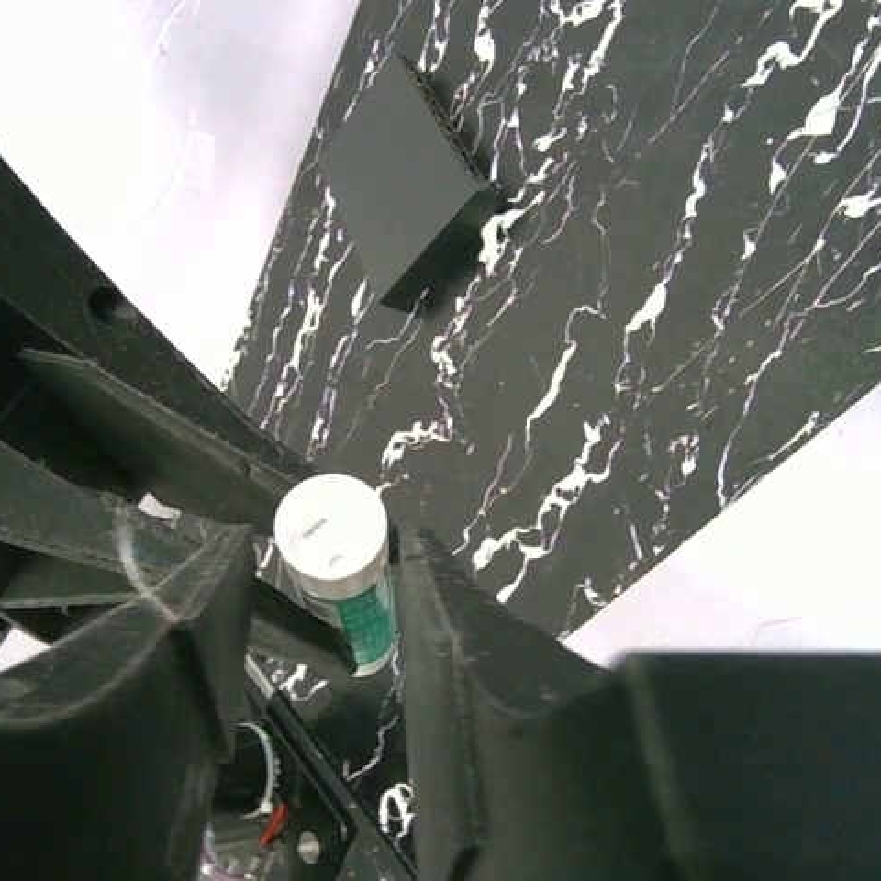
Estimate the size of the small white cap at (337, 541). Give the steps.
Physical size ≈ 2.2 cm
Edge pixels: (307, 480), (362, 590)
Apparent size = sqrt((362 - 307)^2 + (590 - 480)^2) = 123 px
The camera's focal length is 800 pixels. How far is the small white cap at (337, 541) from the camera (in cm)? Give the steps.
Distance from the camera = focal length * physical size / apparent size = 800 * 2.2 / 123 = 14.3 cm
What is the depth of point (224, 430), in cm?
16.2
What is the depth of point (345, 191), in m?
0.582
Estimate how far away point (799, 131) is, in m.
0.358
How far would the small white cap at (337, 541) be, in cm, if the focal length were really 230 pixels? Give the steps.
Distance from the camera = focal length * physical size / apparent size = 230 * 2.2 / 123 = 4.1 cm
